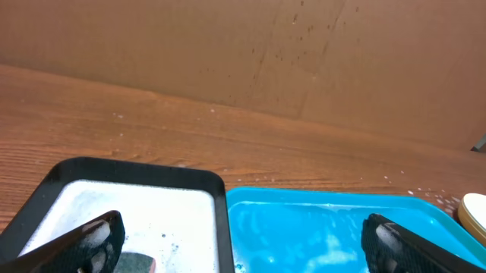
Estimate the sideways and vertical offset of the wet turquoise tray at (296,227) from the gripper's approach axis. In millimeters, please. 70 millimeters to the right; 180 millimeters down.
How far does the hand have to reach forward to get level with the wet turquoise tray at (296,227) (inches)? Approx. 7 inches.
